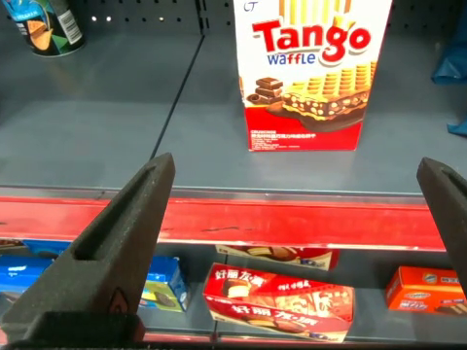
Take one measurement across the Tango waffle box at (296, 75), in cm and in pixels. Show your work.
Actual size ≈ 9.8 cm
Endpoints: (239, 75), (374, 75)
Size in the image = 374 − 239 = 135 px
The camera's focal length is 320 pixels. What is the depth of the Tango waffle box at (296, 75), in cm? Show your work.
Depth = focal length × actual size ÷ size in the image = 320 × 9.8 ÷ 135 = 23.2 cm
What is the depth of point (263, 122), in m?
0.262
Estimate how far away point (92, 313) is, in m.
0.061
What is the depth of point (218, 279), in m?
0.512
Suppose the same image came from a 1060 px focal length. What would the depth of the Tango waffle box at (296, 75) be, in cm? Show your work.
Depth = focal length × actual size ÷ size in the image = 1060 × 9.8 ÷ 135 = 76.9 cm
